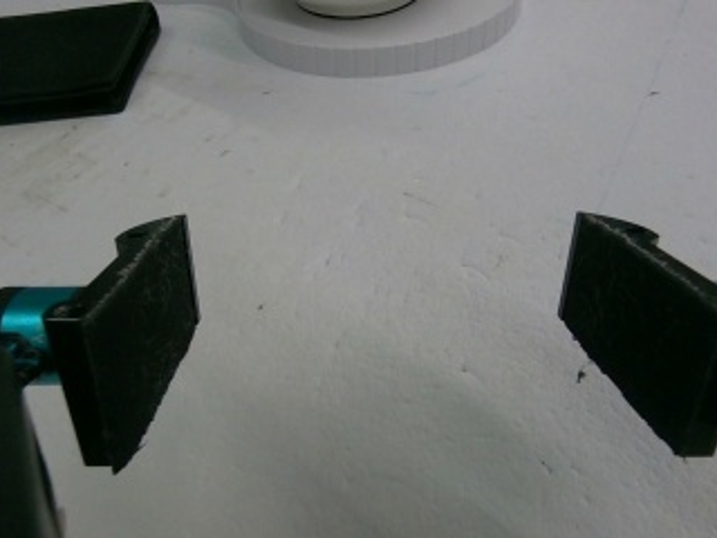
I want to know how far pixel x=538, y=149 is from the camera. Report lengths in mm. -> 200
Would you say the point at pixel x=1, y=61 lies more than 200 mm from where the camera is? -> Yes
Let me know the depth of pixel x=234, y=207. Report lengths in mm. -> 189
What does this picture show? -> An open gripper with two black jaws is above a scuffed white surface, with a flat black object at the upper left and a round pale grey base at the top.
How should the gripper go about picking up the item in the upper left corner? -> Move over it, line the jaws up with two opposite edges, and close them gently.
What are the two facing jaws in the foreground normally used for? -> Gripping and holding objects
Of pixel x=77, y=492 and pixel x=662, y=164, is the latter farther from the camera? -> Yes
